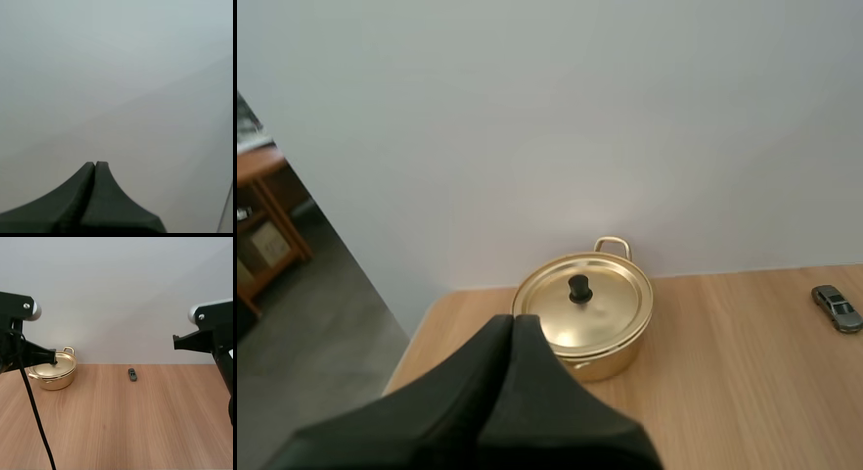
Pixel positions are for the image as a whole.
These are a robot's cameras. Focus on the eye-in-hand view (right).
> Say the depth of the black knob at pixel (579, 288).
17in
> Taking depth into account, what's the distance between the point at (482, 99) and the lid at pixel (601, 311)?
11in
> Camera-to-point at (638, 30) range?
15in
